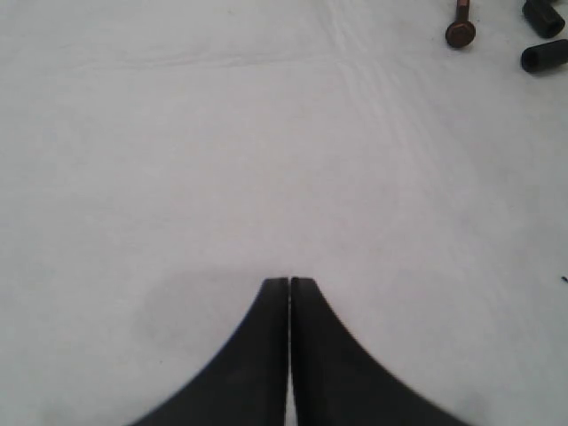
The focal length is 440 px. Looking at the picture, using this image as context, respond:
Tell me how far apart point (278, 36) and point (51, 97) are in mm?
160

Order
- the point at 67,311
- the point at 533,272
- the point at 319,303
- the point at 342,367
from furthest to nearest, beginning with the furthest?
1. the point at 533,272
2. the point at 67,311
3. the point at 319,303
4. the point at 342,367

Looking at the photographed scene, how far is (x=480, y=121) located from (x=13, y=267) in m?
0.29

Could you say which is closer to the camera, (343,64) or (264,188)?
(264,188)

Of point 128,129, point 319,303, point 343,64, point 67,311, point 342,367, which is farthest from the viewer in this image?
point 343,64

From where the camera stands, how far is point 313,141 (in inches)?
10.76

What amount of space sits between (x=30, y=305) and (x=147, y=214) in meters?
0.07

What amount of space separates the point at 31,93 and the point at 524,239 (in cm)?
30.3

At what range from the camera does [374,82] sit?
310 millimetres

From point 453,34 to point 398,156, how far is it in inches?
5.14

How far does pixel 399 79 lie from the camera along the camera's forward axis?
314 mm

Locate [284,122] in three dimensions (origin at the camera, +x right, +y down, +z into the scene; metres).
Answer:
(0.000, -0.046, 0.280)

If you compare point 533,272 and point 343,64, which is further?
point 343,64

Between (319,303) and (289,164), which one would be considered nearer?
(319,303)

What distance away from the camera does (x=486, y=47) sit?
34.6cm

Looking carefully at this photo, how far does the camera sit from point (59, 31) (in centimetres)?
30.8

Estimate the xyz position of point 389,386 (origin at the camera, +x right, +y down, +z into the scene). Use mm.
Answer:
(16, 30, 69)

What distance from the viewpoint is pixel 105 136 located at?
260 mm

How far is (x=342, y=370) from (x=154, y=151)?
0.21 m

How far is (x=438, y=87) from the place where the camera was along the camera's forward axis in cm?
31.3

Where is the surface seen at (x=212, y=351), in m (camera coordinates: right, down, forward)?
(-0.032, 0.070, 0.196)

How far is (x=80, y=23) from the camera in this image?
1.034ft

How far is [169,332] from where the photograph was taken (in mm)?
200
